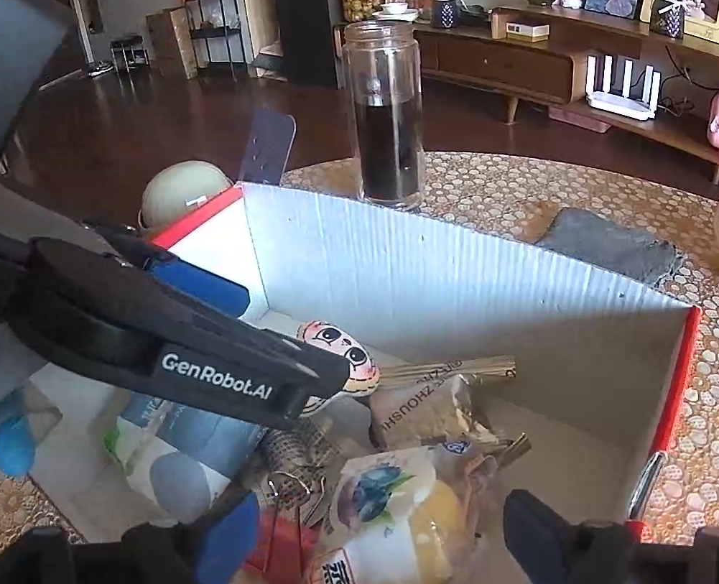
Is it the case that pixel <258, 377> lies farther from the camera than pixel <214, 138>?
nope
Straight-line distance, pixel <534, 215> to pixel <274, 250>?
Roughly 25.0 cm.
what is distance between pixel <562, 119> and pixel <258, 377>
Around 201.2 cm.
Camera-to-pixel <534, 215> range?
Pixel <534, 215> sits about 47.2 cm away.
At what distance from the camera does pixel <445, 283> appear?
I'd estimate 28.2 cm.
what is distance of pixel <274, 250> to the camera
Roughly 35.2 cm from the viewpoint.
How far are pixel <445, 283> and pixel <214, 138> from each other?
Looks like 215.5 cm.
